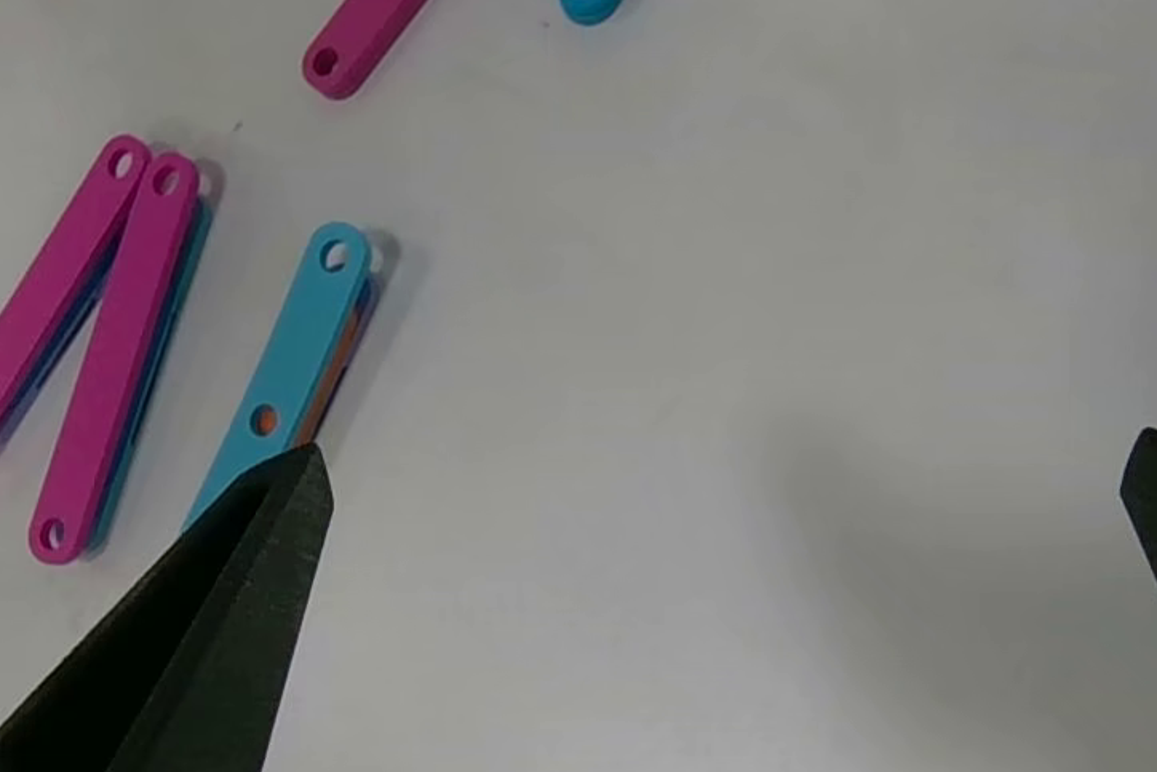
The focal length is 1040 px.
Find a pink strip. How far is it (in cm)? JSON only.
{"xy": [166, 192], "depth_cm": 32.1}
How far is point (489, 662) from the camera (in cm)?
27.1
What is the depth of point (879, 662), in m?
0.241
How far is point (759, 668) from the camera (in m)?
0.249
